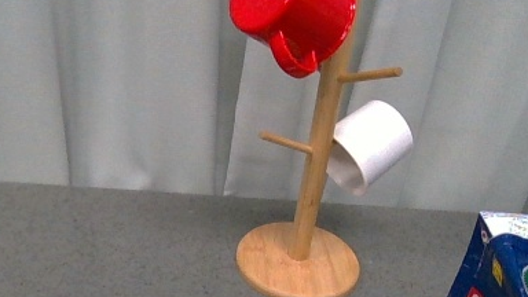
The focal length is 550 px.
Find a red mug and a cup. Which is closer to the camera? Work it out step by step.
Red mug: at (289, 2), depth: about 37.3 cm
Cup: at (371, 138), depth: about 49.9 cm
Depths: 37.3 < 49.9
Closer: red mug
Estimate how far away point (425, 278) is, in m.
0.585
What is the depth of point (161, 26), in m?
0.590
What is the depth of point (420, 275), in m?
0.589
